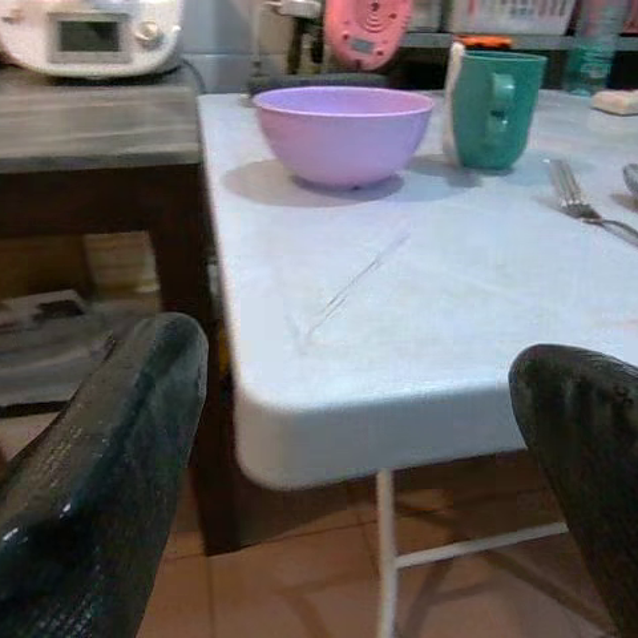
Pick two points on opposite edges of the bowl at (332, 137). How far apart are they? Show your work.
True size ≈ 12.1 cm
Edge pixels: (266, 137), (423, 137)
Size in pixels = 423 - 266 = 157 px
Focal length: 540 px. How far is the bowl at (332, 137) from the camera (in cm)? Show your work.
Distance = focal length · true size / size in pixels = 540 · 12.1 / 157 = 41.6 cm
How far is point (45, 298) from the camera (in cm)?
105.0
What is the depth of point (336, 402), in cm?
21.7
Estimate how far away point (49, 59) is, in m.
0.822
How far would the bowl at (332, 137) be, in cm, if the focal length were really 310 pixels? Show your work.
Distance = focal length · true size / size in pixels = 310 · 12.1 / 157 = 23.9 cm
